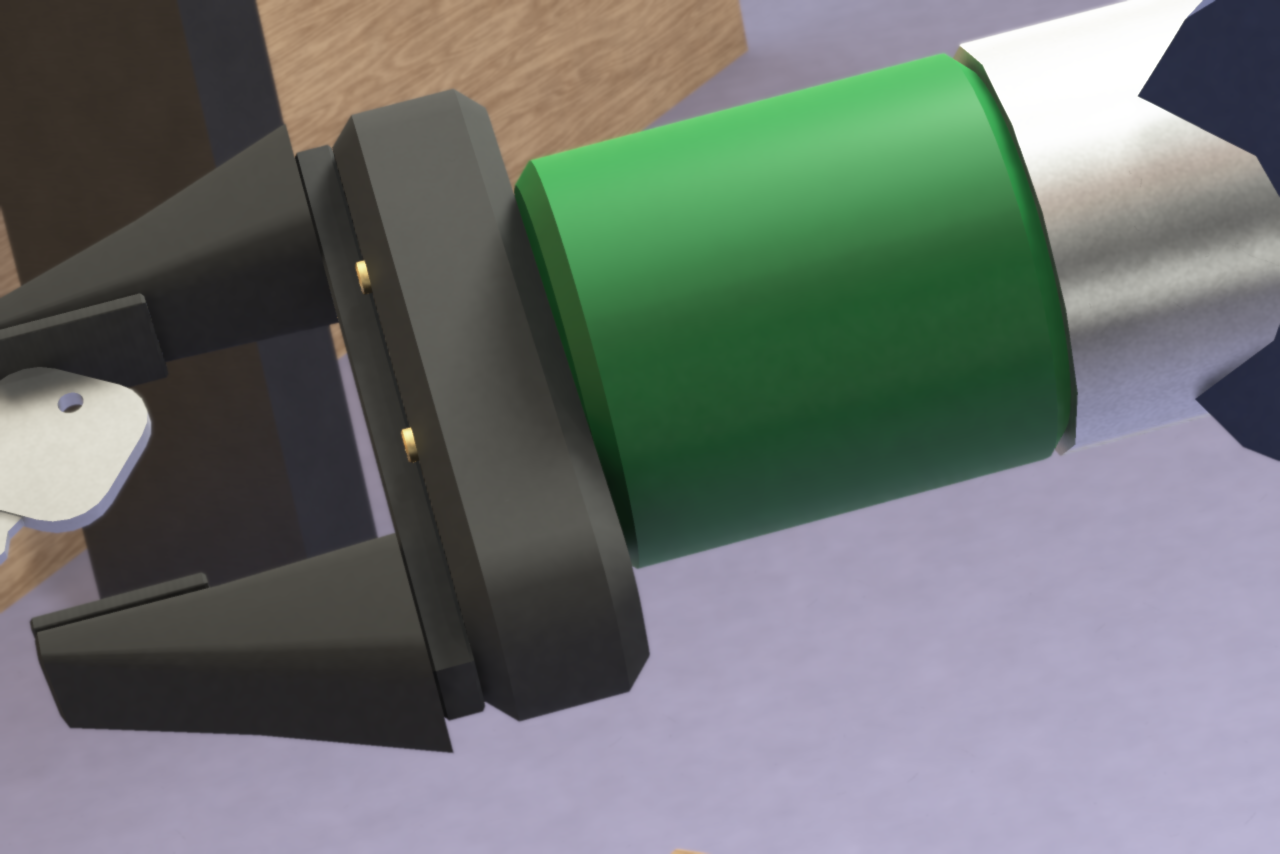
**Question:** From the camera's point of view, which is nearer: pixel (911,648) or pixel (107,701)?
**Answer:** pixel (107,701)

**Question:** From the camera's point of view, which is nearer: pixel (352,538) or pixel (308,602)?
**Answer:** pixel (308,602)

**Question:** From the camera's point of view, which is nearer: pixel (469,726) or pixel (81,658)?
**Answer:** pixel (81,658)

